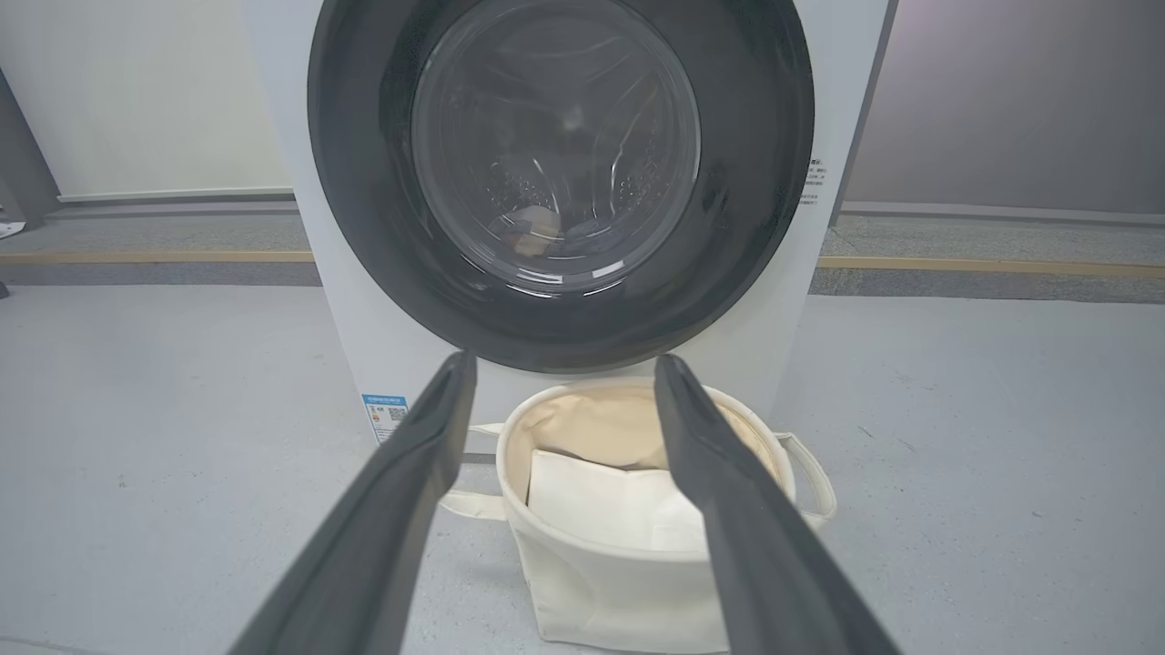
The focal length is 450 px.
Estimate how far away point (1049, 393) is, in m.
0.833
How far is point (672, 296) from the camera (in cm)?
48.9
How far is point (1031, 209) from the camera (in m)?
1.293
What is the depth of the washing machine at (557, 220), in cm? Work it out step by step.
Physical size ≈ 58.5 cm
Edges: (303, 220), (828, 220)
Size in pixels = 828 - 303 = 525 px
Distance from the camera = focal length × physical size / size in pixels = 450 × 58.5 / 525 = 50.1 cm
